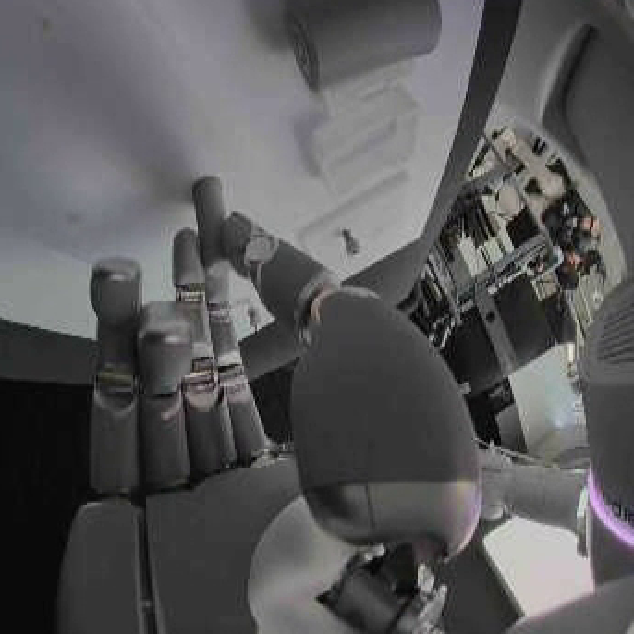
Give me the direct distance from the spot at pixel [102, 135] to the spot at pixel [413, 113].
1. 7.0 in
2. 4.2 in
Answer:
1
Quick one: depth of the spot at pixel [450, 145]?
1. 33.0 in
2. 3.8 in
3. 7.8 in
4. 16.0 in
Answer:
3
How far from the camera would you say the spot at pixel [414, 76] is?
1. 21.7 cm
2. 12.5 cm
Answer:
2
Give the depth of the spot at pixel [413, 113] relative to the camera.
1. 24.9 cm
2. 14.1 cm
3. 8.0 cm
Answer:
2
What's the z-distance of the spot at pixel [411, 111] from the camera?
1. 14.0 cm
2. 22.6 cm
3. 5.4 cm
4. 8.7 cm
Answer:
1
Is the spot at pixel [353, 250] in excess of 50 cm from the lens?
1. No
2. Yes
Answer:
1
